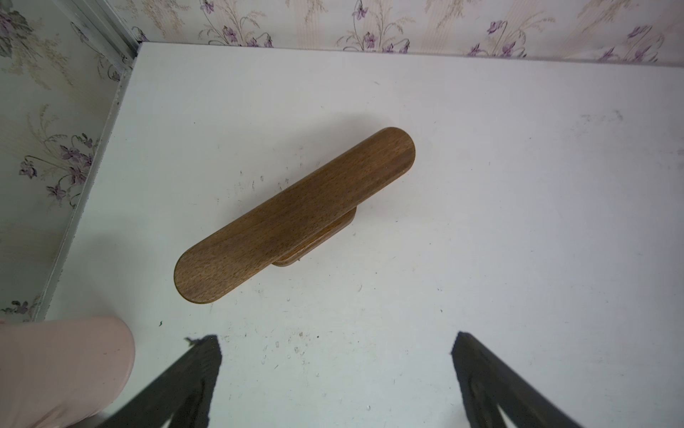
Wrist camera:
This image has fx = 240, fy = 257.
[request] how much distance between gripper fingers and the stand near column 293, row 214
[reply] From the end effector fingertips to the stand near column 293, row 214 it is 14.2 cm.
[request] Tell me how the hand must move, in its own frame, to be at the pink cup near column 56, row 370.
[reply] Relative to the gripper's fingertips, the pink cup near column 56, row 370 is positioned 23.2 cm left, 11.0 cm down and 5.8 cm forward.
